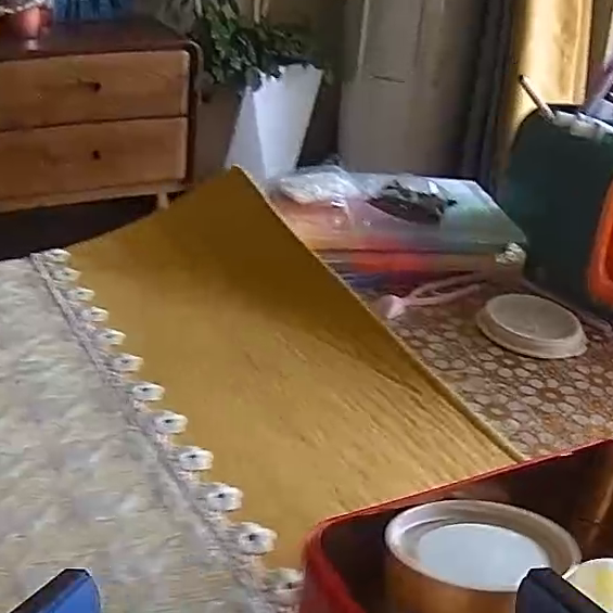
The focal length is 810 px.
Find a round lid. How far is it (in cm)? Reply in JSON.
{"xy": [537, 328], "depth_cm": 59.2}
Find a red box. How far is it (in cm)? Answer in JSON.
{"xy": [603, 489], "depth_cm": 39.1}
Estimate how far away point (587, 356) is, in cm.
58.4
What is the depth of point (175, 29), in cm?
163.8
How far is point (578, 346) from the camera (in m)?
0.585
